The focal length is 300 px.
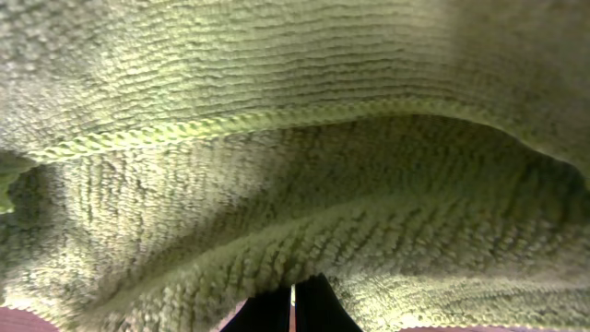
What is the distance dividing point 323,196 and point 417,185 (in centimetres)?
2.5

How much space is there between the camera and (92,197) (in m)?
0.076

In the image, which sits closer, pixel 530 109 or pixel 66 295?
pixel 530 109

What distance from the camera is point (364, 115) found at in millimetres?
66

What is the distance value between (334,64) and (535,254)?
0.064 meters

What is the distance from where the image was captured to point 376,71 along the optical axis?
60 millimetres

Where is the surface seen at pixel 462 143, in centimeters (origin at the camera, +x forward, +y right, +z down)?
(7.5, 4.3, -0.5)

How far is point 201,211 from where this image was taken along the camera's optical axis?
0.262 ft

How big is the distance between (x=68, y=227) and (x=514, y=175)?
119mm

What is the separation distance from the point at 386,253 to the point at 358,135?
0.029m

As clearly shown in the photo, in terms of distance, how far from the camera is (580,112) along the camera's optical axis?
0.065 metres

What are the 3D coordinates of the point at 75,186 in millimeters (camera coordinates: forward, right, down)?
(75, -55, 6)

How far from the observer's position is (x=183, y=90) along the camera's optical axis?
62mm

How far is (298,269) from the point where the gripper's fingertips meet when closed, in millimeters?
26

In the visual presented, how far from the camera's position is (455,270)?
7.2 cm

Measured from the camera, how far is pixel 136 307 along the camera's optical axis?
8.5cm

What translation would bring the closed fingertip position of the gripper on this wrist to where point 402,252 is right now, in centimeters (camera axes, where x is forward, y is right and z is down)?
(-2.4, 2.6, -1.4)

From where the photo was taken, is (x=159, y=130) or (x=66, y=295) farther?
(x=66, y=295)

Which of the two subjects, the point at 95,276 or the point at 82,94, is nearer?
the point at 82,94

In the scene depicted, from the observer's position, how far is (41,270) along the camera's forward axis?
84mm

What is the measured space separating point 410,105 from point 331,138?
2.0 cm

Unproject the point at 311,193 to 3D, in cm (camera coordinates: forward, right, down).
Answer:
(7.9, 0.5, 0.8)

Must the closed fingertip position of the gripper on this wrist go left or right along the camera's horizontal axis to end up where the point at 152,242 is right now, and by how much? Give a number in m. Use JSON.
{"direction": "left", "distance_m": 0.039}

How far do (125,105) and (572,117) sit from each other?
9.8 cm
